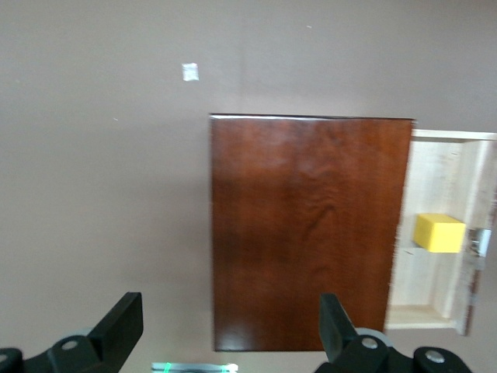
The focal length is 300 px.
Would a 70 cm advance of the TCP along its approach vector fall short of the block seen at 439,233?
1: Yes
2: No
Answer:
2
If I wanted my jaws lined up with the block seen at 439,233, how far would I slide sideways?
1: right 29.7 cm
2: left 29.7 cm
Answer:
1
